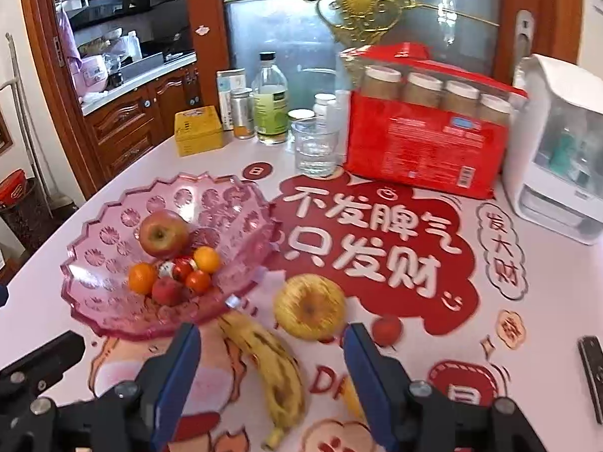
For a viewer looking at a mirror reflection of this photo, which item sits on the right-hand side, the red-yellow apple at (163, 234) or the yellow apple at (310, 307)?
Answer: The red-yellow apple.
Claim one: the yellow apple at (310, 307) sits left of the red-yellow apple at (163, 234). Claim two: the yellow apple at (310, 307) sits right of the red-yellow apple at (163, 234). Which claim is true, the first claim or the second claim?
Answer: The second claim.
If the image were flipped top to bottom before planning, on which side, right or left, would the red box at (421, 154) appear?
Answer: Right.
Which vertical rule-of-thirds line is the fruit bowl at (110, 249) nearer to: right or left?
Answer: Left.
If this photo were flipped upside down, would the banana appear below the red-yellow apple at (163, 234)?
Answer: No.
